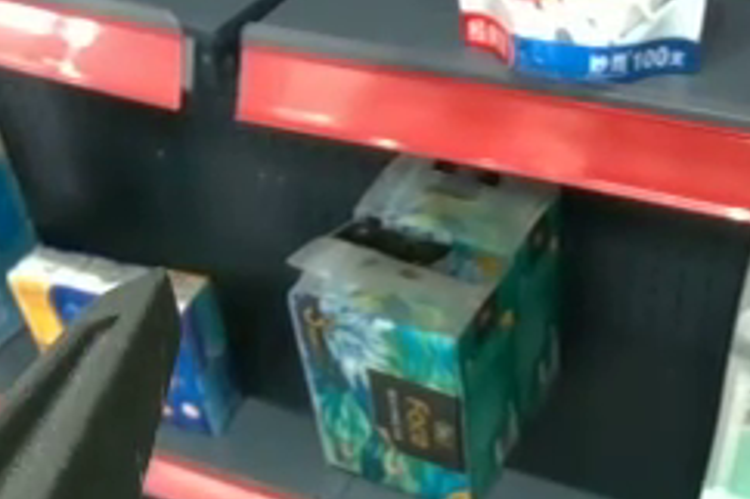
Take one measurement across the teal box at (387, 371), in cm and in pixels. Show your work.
Physical size ≈ 14.6 cm
Edges: (312, 390), (511, 342)
Apparent size = √((511 − 312)² + (390 − 342)²) = 205 px
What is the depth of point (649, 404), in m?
0.838
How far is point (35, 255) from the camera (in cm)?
75.6
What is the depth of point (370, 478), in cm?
77.8
